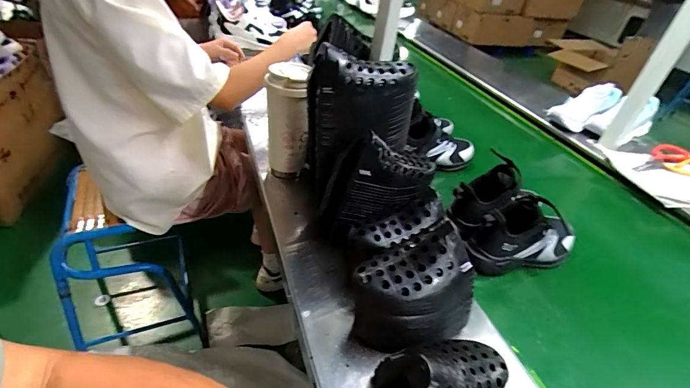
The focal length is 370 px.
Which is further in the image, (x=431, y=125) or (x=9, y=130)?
(x=9, y=130)

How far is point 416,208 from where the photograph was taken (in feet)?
1.55

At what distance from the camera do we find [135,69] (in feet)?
2.08

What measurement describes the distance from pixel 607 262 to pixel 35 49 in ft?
7.50

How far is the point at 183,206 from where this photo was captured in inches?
33.21

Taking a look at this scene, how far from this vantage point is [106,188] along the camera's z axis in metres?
0.81

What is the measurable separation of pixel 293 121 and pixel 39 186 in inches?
58.65

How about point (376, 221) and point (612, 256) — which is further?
point (612, 256)

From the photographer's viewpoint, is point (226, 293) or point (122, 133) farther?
point (226, 293)

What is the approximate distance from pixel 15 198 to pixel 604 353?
1.97 meters

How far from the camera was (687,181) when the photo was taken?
32.25 inches

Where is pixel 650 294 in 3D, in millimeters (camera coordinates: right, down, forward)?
(473, 156, 580)

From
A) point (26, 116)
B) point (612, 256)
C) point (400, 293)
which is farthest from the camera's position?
point (26, 116)

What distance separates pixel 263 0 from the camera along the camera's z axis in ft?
5.80

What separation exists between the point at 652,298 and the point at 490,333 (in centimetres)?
31.1

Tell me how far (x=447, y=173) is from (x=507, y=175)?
0.18 m

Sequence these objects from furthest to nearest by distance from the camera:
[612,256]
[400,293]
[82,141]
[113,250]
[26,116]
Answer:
[26,116] > [113,250] > [82,141] > [612,256] > [400,293]

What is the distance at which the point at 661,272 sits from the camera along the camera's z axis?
0.62 meters

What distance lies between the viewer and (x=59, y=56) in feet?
2.15

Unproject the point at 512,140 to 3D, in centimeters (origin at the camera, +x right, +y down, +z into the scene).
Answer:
(44.2, -14.0, 97.9)

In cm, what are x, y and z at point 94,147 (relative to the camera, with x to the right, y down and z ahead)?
(-51.1, -9.5, 73.7)

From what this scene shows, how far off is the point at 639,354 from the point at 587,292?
9.7 centimetres

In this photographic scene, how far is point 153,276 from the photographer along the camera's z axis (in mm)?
1272
